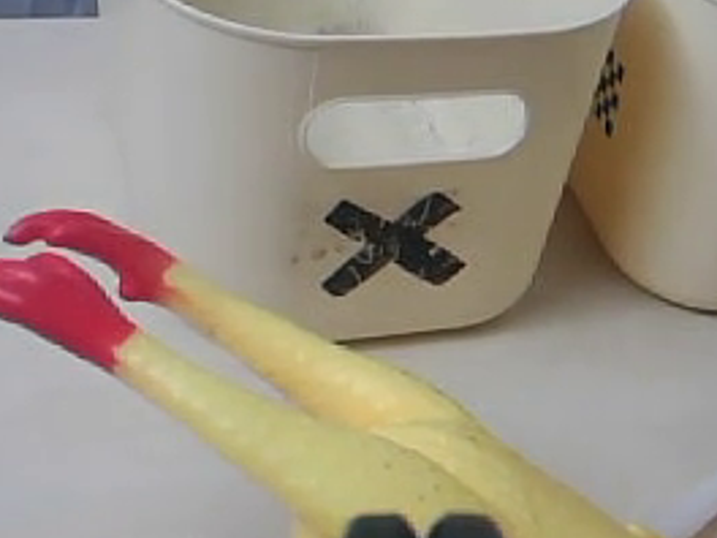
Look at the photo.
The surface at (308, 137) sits 17.6 inches from the camera.
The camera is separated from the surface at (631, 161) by 21.4 inches.
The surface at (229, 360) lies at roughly 20.0 inches from the camera.
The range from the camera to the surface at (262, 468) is 12.1 inches.
